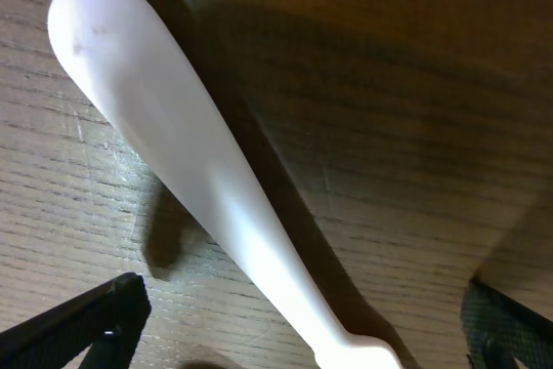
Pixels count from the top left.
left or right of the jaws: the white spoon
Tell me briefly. Easy: left.
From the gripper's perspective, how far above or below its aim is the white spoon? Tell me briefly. A correction of 2.6 inches up.
